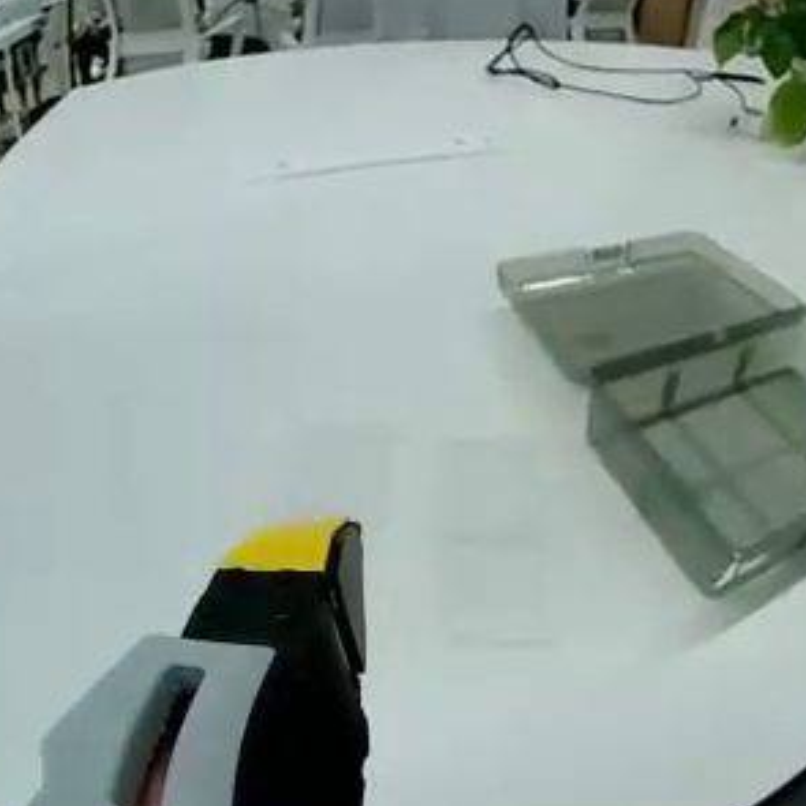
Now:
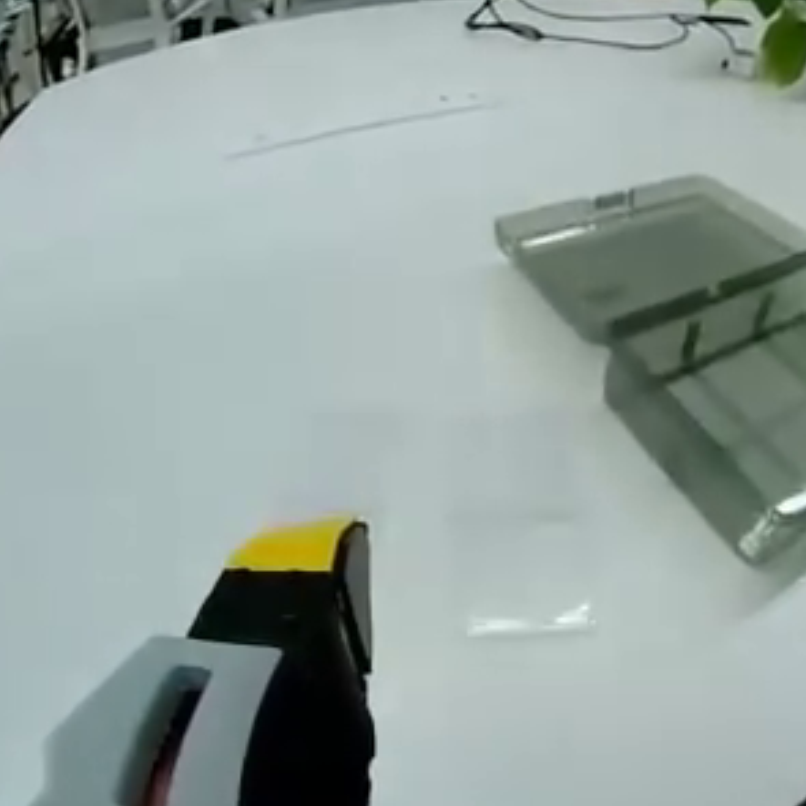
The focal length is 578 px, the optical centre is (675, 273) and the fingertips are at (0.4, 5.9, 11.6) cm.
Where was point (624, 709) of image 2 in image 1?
[583, 718]
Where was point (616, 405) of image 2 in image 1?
[595, 444]
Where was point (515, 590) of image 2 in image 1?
[492, 604]
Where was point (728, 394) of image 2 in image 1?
[703, 440]
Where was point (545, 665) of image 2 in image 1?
[514, 673]
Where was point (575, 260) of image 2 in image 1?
[568, 307]
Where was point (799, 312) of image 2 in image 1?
[777, 367]
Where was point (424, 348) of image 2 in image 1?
[422, 378]
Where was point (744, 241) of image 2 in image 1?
[730, 298]
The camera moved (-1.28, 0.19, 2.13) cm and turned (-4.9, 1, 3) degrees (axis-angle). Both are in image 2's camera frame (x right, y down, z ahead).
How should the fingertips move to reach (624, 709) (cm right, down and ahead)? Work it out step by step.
Same point in image 1: (583, 718)
Lens distortion: too large to triangulate
Depth ≈ 15.2 cm
Right of the camera ≈ -1.7 cm
Down from the camera ≈ 14.6 cm
Offset = (right, down, depth) − fingertips = (-1.7, 14.6, 15.2) − (0.4, 5.9, 11.6) = (-2.1, 8.7, 3.6) cm
Would closing now pinch that exact spot? no
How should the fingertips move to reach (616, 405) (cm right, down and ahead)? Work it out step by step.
Same point in image 1: (595, 444)
Lens distortion: small
Corrected for the turn = (595, 444) rotated by (4.9, -1, -3) degrees = (594, 396)
Parallax in x = 594 − 616 = -22 px
Pixels from centre = 594 − 675 = -81 px
Depth = (focal length × move right − pixels from centre × move ahead) ÷ parallax = (578 × (-1.28) − (-81) × 2.13) ÷ (-22) = (-739.84 − (-172.53)) ÷ (-22) = -567.31 ÷ (-22) = 25.8 cm
Right of the camera = (x − centre x) × depth ÷ focal length = (616 − 675) × 25.8 ÷ 578 = -2.6 cm
Down from the camera = (y − centre y) × depth ÷ focal length = (405 − 273) × 25.8 ÷ 578 = 5.9 cm
Offset = (right, down, depth) − fingertips = (-2.6, 5.9, 25.8) − (0.4, 5.9, 11.6) = (-3.0, 0.0, 14.2) cm
Would closing now pinch that exact spot? no
